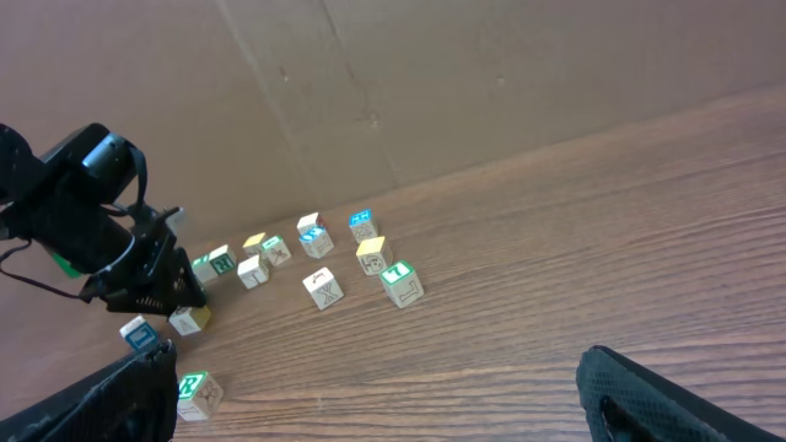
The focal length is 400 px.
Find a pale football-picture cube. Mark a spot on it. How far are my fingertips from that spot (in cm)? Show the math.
Where the fingertips would meet: pixel (388, 365), depth ≈ 9.5 cm
Pale football-picture cube: pixel (321, 283), depth ≈ 43.1 cm
Ahead = object depth - fingertip depth = 43.1 - 9.5 = 33.6 cm
Right of the fingertips ≈ -7.4 cm
Down from the fingertips ≈ 3.4 cm
Straight-line distance = √(ahead² + right² + down²) = √(33.6² + (-7.4)² + 3.4²) = 34.6 cm
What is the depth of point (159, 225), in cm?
46.7
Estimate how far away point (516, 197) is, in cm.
48.8
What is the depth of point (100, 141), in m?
0.404
